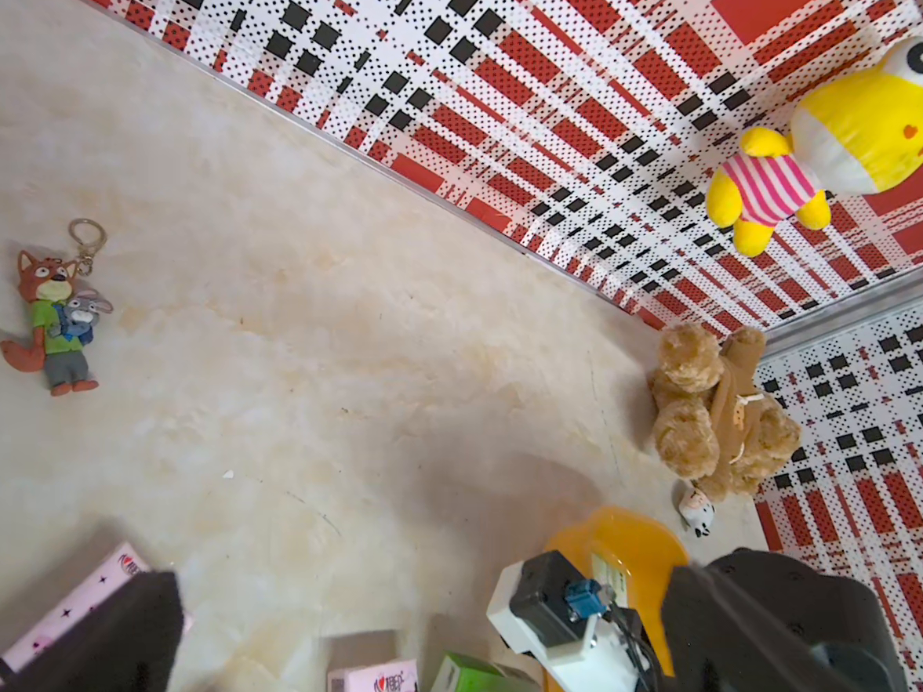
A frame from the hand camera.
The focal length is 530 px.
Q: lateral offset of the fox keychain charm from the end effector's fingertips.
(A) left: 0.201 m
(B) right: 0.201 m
A

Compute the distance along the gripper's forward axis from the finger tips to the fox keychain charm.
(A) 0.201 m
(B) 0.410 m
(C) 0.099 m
A

